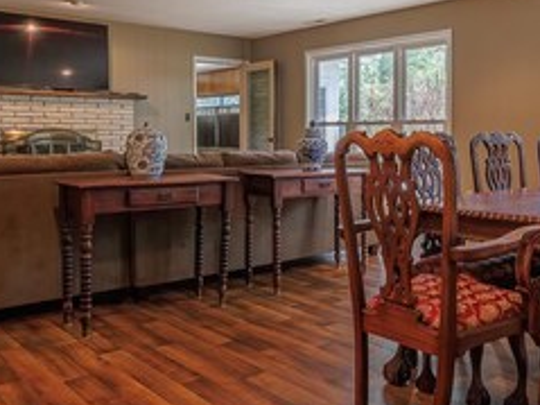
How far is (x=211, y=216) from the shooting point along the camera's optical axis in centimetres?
466

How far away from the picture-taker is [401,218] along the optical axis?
1.98 m

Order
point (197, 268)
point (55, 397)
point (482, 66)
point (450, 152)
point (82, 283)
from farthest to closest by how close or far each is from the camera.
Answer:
point (482, 66) → point (197, 268) → point (82, 283) → point (55, 397) → point (450, 152)

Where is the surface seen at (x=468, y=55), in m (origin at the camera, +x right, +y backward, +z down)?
(1.88, -6.68, -1.38)

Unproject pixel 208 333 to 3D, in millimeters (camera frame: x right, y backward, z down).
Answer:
(-290, -3603, 652)

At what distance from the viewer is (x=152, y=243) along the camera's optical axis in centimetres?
444

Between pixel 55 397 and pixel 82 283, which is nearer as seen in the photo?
pixel 55 397

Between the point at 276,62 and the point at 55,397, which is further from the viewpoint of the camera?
the point at 276,62

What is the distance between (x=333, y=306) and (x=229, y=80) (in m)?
6.60

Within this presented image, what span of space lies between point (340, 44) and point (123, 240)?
472 cm

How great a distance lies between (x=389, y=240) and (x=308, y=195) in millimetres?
2622

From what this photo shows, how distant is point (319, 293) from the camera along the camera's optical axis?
4.43 metres

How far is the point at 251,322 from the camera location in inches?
149

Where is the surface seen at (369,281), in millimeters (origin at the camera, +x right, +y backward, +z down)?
(673, -4756, 531)

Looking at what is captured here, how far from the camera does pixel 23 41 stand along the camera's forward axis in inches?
317

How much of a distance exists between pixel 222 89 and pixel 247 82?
3.22ft

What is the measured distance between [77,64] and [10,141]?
1.14 meters

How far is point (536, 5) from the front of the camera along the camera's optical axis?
6058mm

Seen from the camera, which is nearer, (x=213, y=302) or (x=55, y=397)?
(x=55, y=397)

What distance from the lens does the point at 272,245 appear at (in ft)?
15.8

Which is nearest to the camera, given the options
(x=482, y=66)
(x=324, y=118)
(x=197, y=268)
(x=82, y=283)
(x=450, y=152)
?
(x=450, y=152)

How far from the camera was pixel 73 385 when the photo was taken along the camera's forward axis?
2902 mm

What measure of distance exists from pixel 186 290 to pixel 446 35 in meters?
3.89
